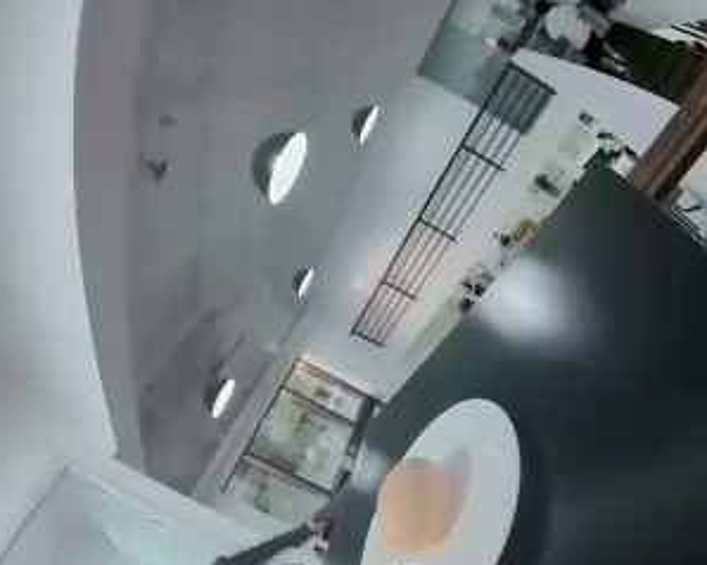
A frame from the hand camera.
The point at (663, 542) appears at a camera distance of 0.10 m.
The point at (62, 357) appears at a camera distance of 1.25 m.
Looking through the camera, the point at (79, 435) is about 1.54 m away.
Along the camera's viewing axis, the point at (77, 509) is 1.30 m out.
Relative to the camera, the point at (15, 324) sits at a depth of 1.25 m.
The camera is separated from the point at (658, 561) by 0.10 m.
